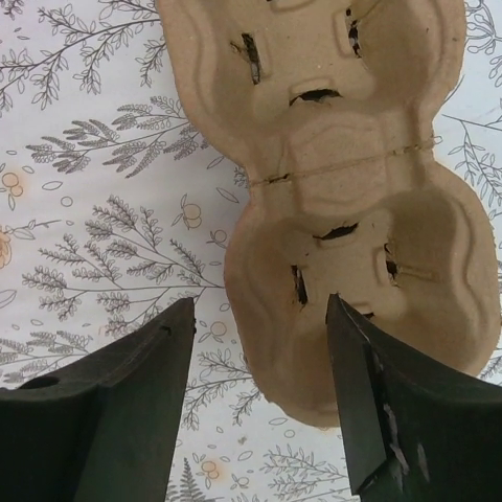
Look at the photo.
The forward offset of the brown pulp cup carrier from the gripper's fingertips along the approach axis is 9 centimeters.
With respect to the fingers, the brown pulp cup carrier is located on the right.
